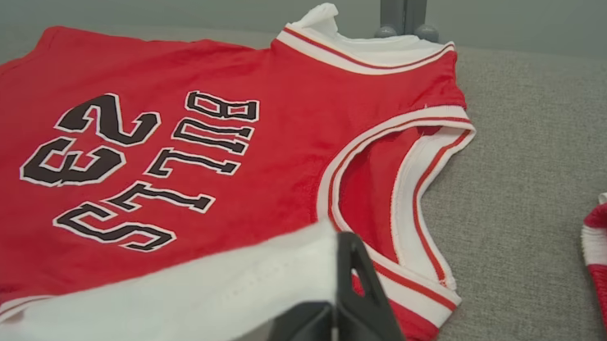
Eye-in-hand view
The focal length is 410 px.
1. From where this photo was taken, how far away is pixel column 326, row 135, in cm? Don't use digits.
Twenty-seven centimetres.
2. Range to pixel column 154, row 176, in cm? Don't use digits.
Twenty-five centimetres.
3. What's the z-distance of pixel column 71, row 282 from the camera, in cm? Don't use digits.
Twenty-one centimetres.
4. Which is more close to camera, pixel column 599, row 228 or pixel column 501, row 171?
Pixel column 599, row 228.
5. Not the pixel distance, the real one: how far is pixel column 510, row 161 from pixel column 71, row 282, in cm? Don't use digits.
Twenty-five centimetres.
